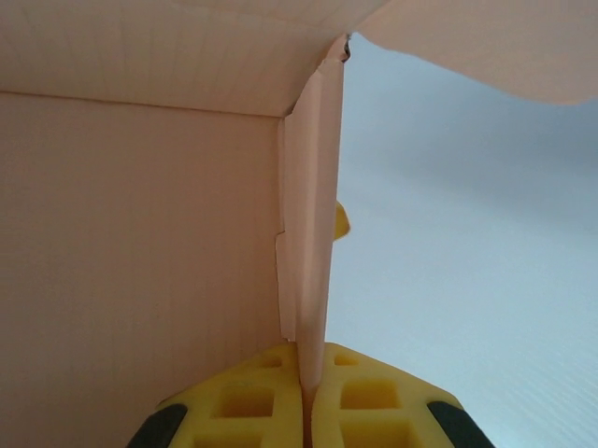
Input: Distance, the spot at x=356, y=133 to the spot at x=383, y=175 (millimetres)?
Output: 104 mm
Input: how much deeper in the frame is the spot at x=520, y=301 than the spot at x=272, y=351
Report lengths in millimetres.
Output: 171 mm
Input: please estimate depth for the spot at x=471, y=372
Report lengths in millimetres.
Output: 269 mm
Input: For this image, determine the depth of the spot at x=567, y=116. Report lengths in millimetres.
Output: 270 mm
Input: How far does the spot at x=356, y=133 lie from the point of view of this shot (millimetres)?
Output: 500 mm
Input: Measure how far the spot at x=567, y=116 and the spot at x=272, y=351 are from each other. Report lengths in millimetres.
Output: 298 mm
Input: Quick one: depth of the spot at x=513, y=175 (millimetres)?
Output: 291 mm
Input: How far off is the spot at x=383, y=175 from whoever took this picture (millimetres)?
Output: 424 mm
